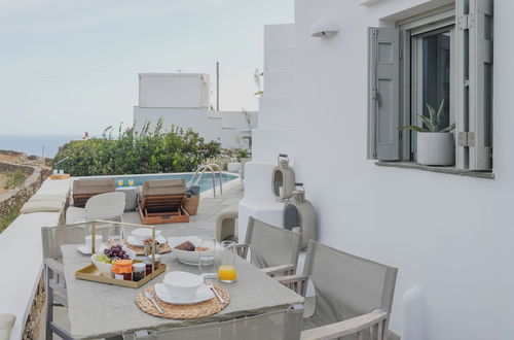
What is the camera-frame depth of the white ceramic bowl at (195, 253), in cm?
274.4
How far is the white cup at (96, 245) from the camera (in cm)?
300.2
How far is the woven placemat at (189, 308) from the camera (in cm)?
206.1
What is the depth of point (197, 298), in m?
2.160
